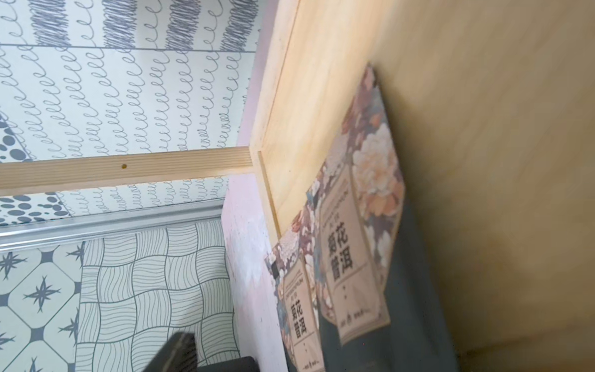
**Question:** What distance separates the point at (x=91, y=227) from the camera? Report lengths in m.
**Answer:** Roughly 0.61 meters from the viewpoint.

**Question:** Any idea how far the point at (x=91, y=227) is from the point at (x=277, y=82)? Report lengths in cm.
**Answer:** Looks like 57 centimeters.

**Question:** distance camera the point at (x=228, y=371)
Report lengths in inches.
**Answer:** The point at (x=228, y=371) sits about 16 inches away.

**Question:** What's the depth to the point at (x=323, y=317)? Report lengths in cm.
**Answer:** The depth is 14 centimeters.

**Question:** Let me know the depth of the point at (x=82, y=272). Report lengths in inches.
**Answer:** Depth: 23 inches.

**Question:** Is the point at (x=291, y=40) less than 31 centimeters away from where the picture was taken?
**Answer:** Yes.

